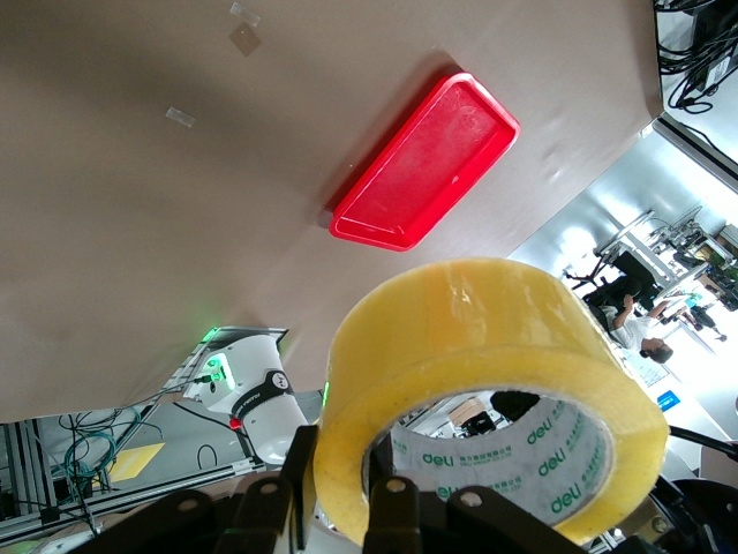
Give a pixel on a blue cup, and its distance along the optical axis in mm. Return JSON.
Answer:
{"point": null, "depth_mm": null}
